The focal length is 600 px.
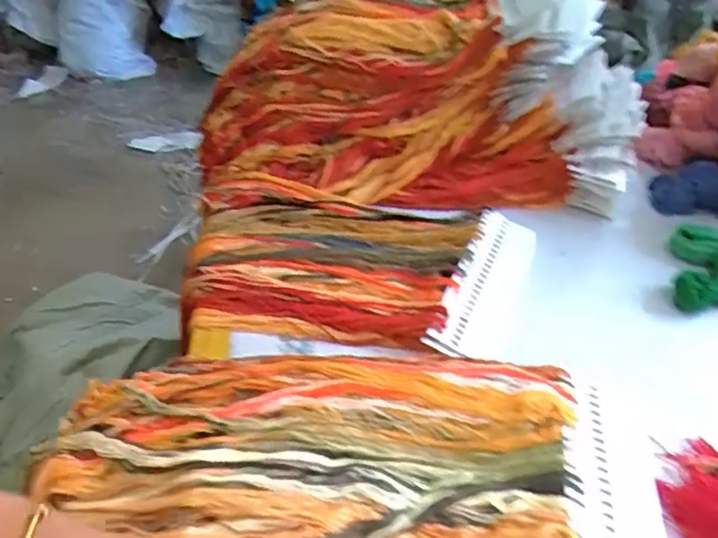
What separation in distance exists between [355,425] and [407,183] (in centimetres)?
48.3

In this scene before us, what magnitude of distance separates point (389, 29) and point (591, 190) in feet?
1.27

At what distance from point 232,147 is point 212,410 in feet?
1.61

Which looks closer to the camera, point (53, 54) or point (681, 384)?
point (681, 384)

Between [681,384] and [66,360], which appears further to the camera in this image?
[66,360]

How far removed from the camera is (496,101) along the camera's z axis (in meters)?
0.89

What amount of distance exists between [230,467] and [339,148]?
0.55 metres

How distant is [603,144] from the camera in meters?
0.89

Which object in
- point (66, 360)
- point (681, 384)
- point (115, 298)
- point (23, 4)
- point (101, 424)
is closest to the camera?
point (101, 424)

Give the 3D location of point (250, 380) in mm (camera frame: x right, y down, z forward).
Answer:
(-98, 101, 539)

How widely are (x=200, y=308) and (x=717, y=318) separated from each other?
67.1 cm

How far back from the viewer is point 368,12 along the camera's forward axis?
0.91 meters

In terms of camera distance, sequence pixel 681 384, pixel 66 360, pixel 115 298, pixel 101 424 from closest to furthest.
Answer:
pixel 101 424
pixel 681 384
pixel 66 360
pixel 115 298

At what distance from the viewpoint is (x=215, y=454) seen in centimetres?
48.2

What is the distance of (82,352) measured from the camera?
115.4 cm

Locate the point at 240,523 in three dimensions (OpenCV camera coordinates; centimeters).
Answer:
(-8.9, 19.1, 44.8)

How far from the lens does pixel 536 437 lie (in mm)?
520

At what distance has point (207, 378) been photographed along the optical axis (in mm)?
541

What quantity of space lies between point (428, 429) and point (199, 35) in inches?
88.78

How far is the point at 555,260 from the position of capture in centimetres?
85.6

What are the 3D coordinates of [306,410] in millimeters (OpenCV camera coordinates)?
(-46, 124, 522)

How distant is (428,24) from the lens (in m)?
0.87

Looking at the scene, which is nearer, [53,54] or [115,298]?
[115,298]
